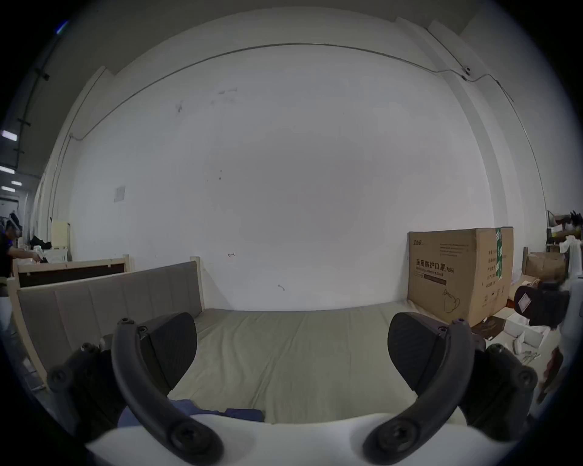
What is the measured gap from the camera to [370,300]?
3.492ft

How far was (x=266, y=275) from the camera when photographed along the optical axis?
1.097m

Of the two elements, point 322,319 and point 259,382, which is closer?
point 259,382

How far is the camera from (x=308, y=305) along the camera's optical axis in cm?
107.9

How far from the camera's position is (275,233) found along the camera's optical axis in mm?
1104

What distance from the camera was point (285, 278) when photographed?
1.092 metres

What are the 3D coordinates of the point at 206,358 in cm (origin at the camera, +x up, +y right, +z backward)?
(-50.8, -35.0, -52.8)

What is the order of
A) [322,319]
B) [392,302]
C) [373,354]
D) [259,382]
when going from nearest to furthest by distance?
[259,382] → [373,354] → [322,319] → [392,302]

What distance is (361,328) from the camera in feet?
2.483

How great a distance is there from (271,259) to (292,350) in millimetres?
591

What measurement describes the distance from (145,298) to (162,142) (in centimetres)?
139.6

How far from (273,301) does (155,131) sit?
6.295 ft

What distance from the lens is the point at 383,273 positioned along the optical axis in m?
1.071

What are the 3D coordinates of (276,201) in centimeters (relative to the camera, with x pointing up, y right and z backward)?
(20.8, -10.2, -111.1)

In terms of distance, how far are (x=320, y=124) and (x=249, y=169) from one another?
62.9 cm

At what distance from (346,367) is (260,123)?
60.32 inches

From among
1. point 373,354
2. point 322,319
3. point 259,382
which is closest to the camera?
point 259,382

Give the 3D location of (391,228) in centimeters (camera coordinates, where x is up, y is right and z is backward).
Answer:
(3.6, 69.5, -107.8)

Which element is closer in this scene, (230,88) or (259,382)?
(259,382)

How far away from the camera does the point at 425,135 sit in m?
1.065

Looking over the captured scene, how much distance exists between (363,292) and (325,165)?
2.961 feet

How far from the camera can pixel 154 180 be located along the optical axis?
114.3 cm

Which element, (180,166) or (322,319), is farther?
(180,166)
